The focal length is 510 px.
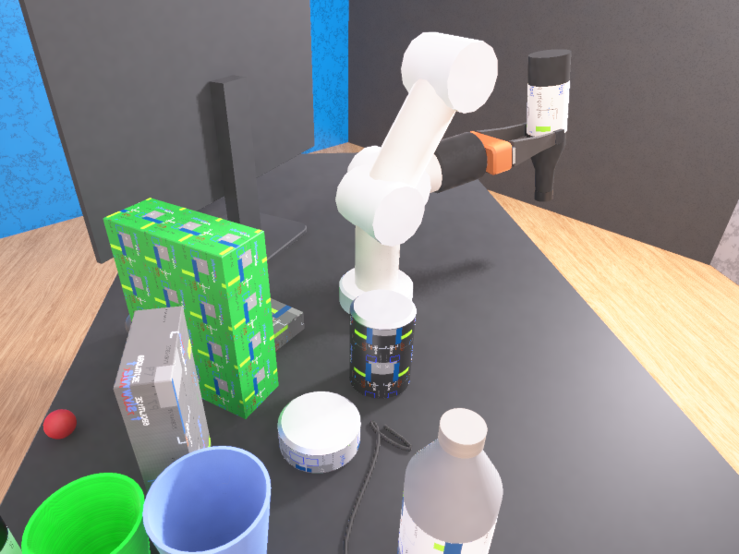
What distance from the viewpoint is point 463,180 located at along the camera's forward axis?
2.418 feet

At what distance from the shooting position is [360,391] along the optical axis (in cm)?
59.6

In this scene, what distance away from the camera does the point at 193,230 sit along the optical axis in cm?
49.7

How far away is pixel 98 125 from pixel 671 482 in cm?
72.8

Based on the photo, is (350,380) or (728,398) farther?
(728,398)

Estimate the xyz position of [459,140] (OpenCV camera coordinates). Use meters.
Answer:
(0.128, -0.194, 0.727)

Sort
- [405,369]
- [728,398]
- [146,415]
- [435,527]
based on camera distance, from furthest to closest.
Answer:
[728,398], [405,369], [146,415], [435,527]

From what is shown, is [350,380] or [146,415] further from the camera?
[350,380]

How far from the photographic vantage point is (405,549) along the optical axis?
1.236 feet

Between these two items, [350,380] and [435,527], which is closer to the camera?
[435,527]

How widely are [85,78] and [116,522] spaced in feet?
1.493

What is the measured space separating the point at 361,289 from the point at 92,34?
1.442 feet

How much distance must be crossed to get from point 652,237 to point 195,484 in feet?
8.894

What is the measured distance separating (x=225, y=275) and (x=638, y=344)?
1.866 metres

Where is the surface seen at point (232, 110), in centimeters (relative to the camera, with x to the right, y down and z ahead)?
(-20.3, -24.7, 75.7)

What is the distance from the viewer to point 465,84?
0.613 meters

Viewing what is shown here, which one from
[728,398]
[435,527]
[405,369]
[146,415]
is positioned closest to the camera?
[435,527]

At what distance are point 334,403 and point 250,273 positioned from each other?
16.5 centimetres

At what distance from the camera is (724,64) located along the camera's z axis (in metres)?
2.124

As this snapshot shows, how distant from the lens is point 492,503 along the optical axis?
1.104 ft

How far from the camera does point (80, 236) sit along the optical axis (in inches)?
99.34

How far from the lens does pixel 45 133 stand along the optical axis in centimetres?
244.9

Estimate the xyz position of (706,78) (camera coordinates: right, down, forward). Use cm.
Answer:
(144.2, -84.9, 218.6)
